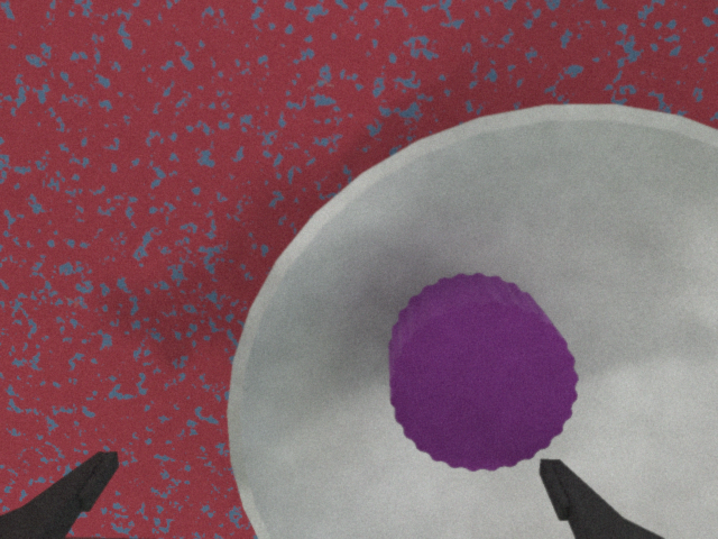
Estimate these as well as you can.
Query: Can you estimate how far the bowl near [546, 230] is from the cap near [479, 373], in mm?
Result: 41 millimetres
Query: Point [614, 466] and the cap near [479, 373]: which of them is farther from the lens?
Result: point [614, 466]
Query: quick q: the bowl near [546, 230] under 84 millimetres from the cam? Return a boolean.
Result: false
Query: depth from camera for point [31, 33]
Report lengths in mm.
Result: 150 millimetres
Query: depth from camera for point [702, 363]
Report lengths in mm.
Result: 159 millimetres
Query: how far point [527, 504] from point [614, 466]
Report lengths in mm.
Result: 27 millimetres
